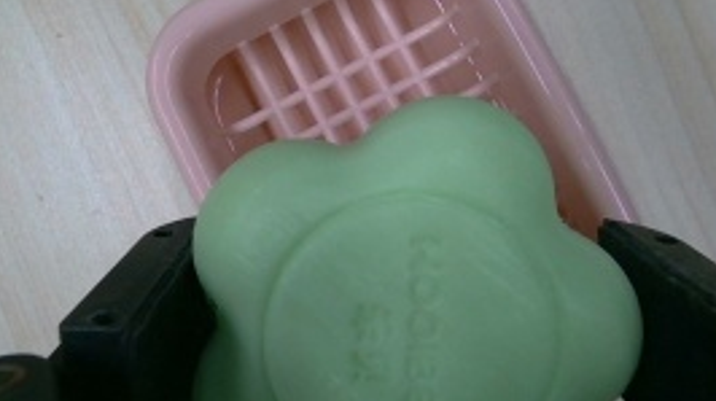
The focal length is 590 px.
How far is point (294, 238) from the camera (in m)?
0.07
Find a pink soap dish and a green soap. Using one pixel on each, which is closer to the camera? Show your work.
Pink soap dish: at (378, 22), depth ≈ 14.9 cm
Green soap: at (423, 343), depth ≈ 6.6 cm
Comparison: 6.6 < 14.9
Answer: green soap
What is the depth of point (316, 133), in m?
0.15
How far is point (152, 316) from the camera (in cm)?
6.6
